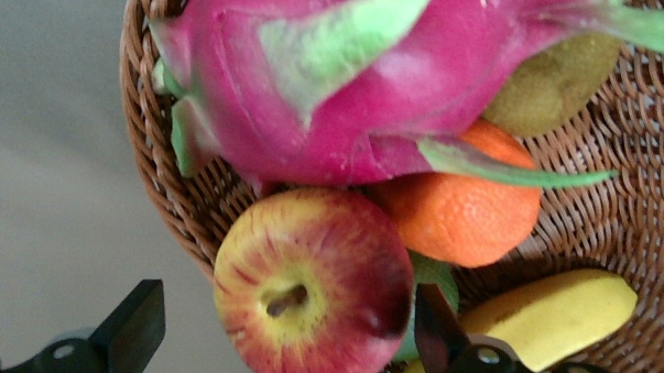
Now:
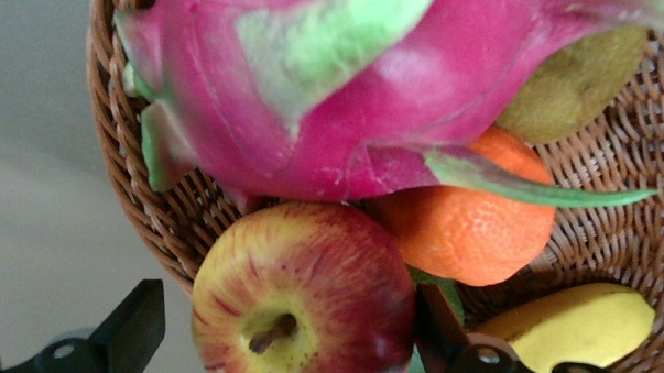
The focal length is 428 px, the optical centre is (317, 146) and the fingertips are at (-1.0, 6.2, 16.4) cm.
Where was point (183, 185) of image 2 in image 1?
[202, 175]
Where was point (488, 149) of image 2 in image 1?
[477, 140]
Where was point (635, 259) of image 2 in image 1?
[620, 247]
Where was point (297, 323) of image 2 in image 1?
[308, 292]
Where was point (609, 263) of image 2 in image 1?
[596, 251]
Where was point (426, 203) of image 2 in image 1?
[422, 189]
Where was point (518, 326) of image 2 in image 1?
[509, 306]
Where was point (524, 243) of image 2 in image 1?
[511, 226]
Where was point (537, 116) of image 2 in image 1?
[523, 111]
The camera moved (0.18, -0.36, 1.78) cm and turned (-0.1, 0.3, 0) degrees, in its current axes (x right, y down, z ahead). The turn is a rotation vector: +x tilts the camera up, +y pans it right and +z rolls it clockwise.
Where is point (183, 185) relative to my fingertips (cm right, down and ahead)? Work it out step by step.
In image 1: (202, 175)
Lens distortion: small
Corrected for the turn = (202, 175) rotated by (0.1, -0.3, 0) degrees = (200, 174)
Parallax in x = 200 − 183 = 17 px
Pixels from centre = 200 − 317 = -117 px
Depth = (focal length × move right − pixels from centre × move ahead) ÷ parallax = (428 × 0.18 − (-117) × 1.78) ÷ 17 = (77.04 − (-208.26)) ÷ 17 = 285.3 ÷ 17 = 16.8 cm
Right of the camera = (x − centre x) × depth ÷ focal length = (183 − 317) × 16.8 ÷ 428 = -5.3 cm
Down from the camera = (y − centre y) × depth ÷ focal length = (185 − 146) × 16.8 ÷ 428 = 1.5 cm
Offset = (right, down, depth) − fingertips = (-5.3, 1.5, 16.8) − (-1.0, 6.2, 16.4) = (-4.3, -4.7, 0.4) cm
Would closing now pinch that exact spot? no
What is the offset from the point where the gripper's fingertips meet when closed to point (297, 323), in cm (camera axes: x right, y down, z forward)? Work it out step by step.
In image 1: (308, 292)
Lens distortion: small
Corrected for the turn = (308, 292) rotated by (0.1, -0.3, 0) degrees = (306, 291)
Parallax in y = 291 − 323 = -32 px
Pixels from centre = 291 − 146 = 145 px
Depth = (focal length × move down − pixels from centre × move ahead) ÷ parallax = (428 × (-0.36) − 145 × 1.78) ÷ (-32) = (-154.08 − 258.1) ÷ (-32) = -412.18 ÷ (-32) = 12.9 cm
Right of the camera = (x − centre x) × depth ÷ focal length = (297 − 317) × 12.9 ÷ 428 = -0.6 cm
Down from the camera = (y − centre y) × depth ÷ focal length = (323 − 146) × 12.9 ÷ 428 = 5.3 cm
Offset = (right, down, depth) − fingertips = (-0.6, 5.3, 12.9) − (-1.0, 6.2, 16.4) = (0.4, -0.9, -3.5) cm
Would closing now pinch that exact spot? maybe
